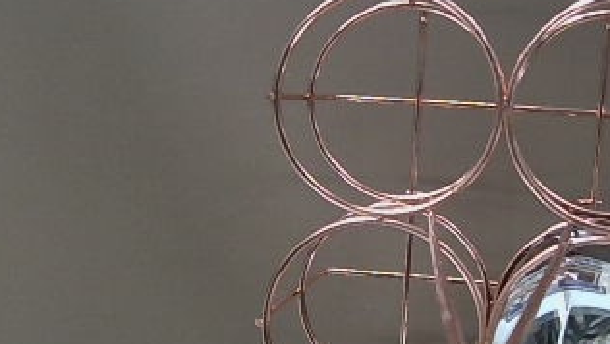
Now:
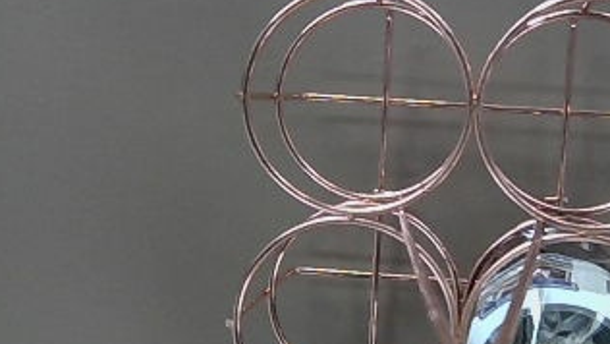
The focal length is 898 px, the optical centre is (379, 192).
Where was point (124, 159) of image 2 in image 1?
[50, 256]
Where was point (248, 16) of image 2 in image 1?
[165, 133]
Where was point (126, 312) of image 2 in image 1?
out of view
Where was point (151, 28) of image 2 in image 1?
[77, 139]
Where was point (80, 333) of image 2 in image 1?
out of view
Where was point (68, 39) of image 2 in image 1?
[1, 147]
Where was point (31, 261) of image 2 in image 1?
out of view
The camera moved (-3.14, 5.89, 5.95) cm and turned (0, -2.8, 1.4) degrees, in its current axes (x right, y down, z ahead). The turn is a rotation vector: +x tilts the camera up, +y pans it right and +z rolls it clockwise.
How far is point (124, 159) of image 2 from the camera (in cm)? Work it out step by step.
Match in image 1: (50, 256)
Lens distortion: small
With the camera's turn undone = (50, 256) rotated by (0, 2.8, -1.4) degrees = (101, 262)
Disparity in y = 262 - 159 = 103 px
Pixels from centre = 262 - 192 = 70 px
Depth = (focal length · move down - pixels from centre · move ahead) / disparity = (898 · 5.89 - 70 · 5.95) / 103 = (5289.22 - 416.5) / 103 = 4872.72 / 103 = 47.3 cm
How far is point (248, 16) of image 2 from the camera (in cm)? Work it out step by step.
Match in image 1: (165, 133)
Lens distortion: small
With the camera's turn undone = (165, 133) rotated by (0, 2.8, -1.4) degrees = (210, 138)
Disparity in y = 138 - 16 = 122 px
Pixels from centre = 138 - 192 = -54 px
Depth = (focal length · move down - pixels from centre · move ahead) / disparity = (898 · 5.89 - (-54) · 5.95) / 122 = (5289.22 - (-321.3)) / 122 = 5610.52 / 122 = 46.0 cm
